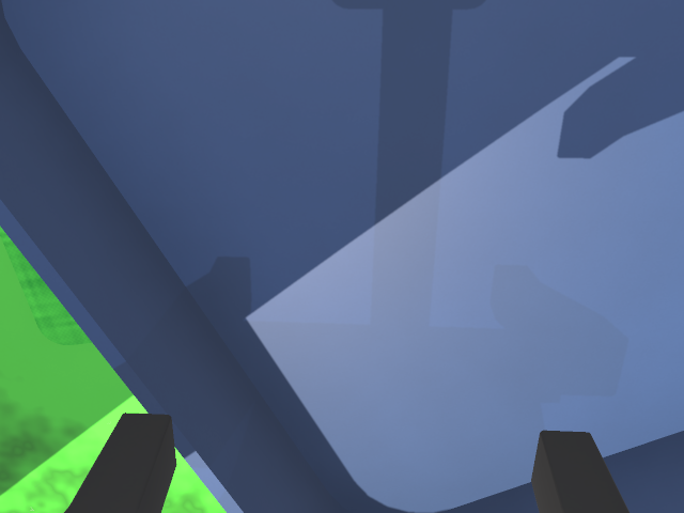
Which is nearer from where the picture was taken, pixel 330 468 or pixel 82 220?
pixel 82 220

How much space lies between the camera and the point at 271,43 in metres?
0.220

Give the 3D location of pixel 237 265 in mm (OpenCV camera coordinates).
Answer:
(-35, 3, 255)

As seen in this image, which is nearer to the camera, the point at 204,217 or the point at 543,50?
the point at 543,50

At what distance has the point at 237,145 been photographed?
0.235 meters

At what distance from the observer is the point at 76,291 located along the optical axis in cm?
19.8

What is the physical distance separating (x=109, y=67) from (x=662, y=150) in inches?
6.67

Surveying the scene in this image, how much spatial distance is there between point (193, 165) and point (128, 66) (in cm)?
3.5

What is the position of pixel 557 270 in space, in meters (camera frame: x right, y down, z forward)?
(0.072, 0.005, 0.253)

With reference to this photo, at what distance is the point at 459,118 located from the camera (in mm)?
229

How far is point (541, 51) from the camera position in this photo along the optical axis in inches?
8.64

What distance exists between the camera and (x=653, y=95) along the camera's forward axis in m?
0.225

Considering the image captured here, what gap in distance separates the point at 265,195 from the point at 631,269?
0.124 meters

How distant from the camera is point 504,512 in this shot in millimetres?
292

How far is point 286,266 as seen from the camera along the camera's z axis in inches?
10.02

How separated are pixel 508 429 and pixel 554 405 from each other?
2.0 centimetres

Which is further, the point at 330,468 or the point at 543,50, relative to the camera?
the point at 330,468
